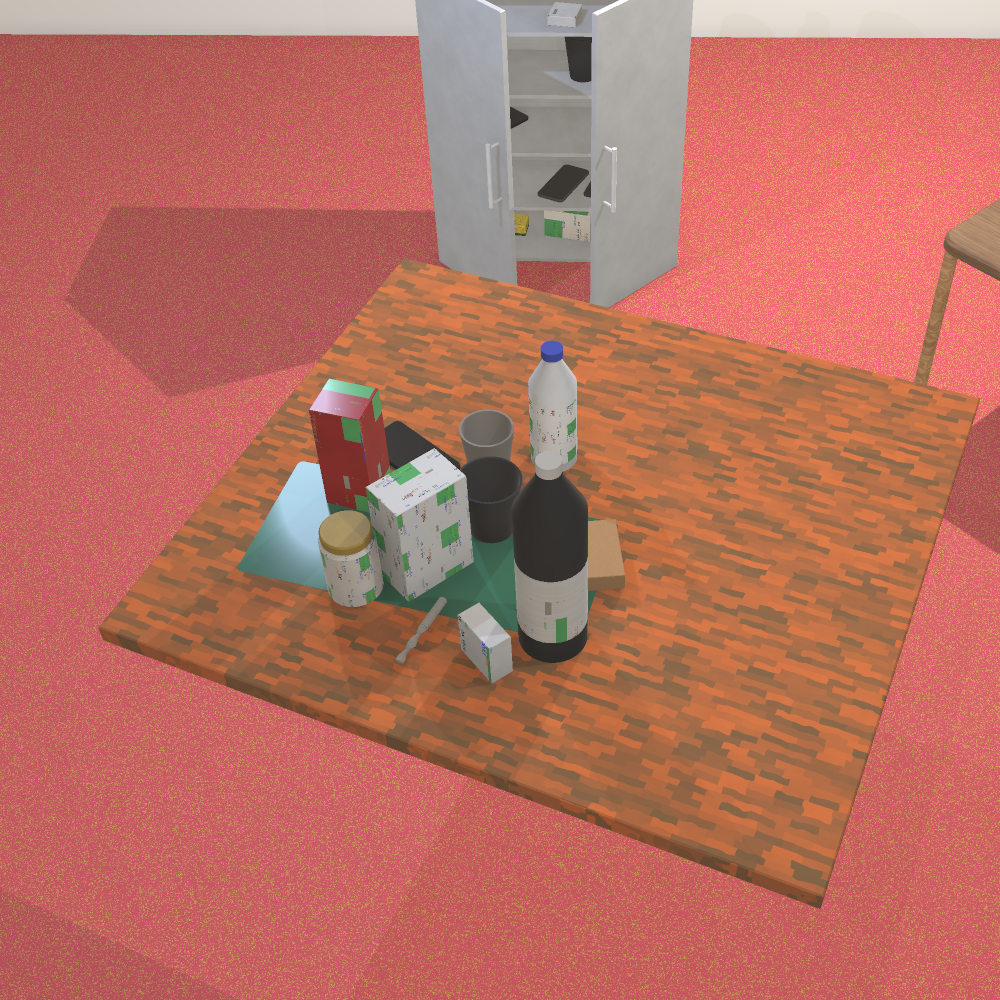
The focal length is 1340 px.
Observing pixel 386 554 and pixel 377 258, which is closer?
pixel 386 554

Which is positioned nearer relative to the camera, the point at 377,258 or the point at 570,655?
the point at 570,655

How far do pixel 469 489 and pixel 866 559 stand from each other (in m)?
0.535

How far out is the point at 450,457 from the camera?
192.7 cm

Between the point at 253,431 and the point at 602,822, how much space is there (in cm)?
176.1

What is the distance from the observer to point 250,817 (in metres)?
2.377

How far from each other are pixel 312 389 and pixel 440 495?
471mm

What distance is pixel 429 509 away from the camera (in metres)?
1.671

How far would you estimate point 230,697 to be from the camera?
2560 millimetres

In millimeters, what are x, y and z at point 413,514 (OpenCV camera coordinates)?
(-107, 18, 1656)

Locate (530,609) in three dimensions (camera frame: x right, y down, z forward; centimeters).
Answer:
(3.7, 13.2, 161.5)

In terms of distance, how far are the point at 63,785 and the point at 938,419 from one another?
5.374 feet

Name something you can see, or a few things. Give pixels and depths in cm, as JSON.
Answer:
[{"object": "bottle", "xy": [553, 406], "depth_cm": 181.7}]

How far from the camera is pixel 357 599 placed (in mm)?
1736

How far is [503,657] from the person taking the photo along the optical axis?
5.375 ft

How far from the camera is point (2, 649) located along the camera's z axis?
2.665 meters

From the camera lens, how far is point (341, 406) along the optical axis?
1.760 metres

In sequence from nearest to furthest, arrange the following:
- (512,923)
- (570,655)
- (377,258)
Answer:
(570,655), (512,923), (377,258)
